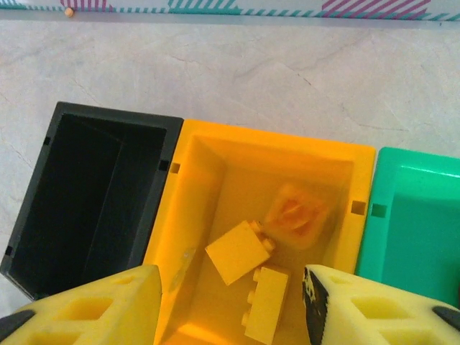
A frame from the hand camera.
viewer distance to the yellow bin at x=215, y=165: 23.1 cm
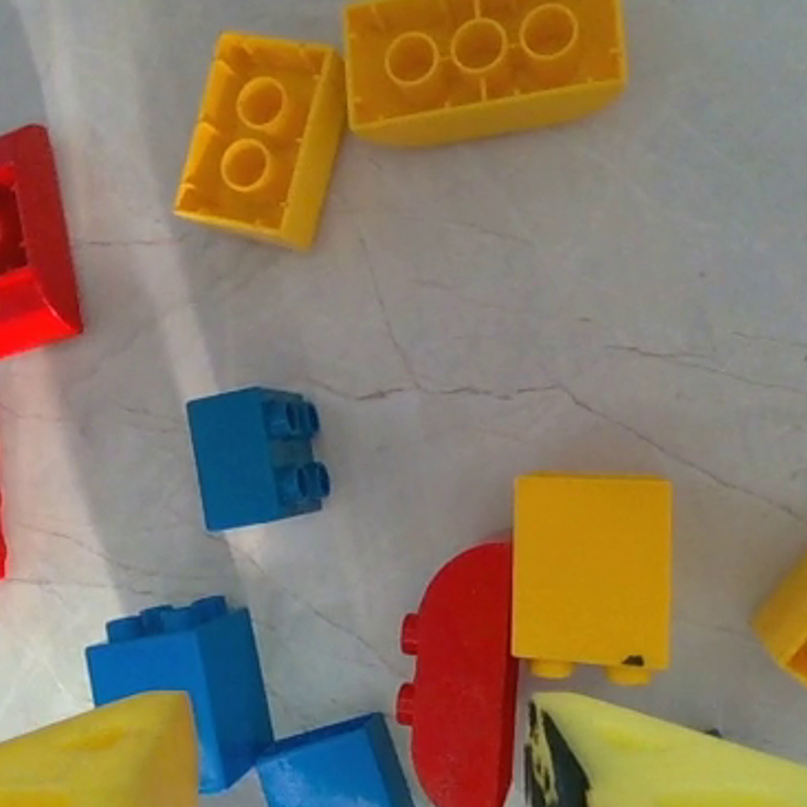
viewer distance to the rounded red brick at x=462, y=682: 18.6 cm
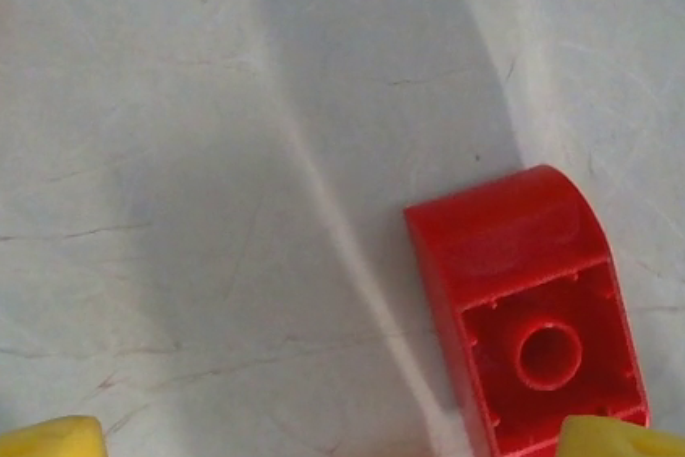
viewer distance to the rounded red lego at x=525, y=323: 11.8 cm
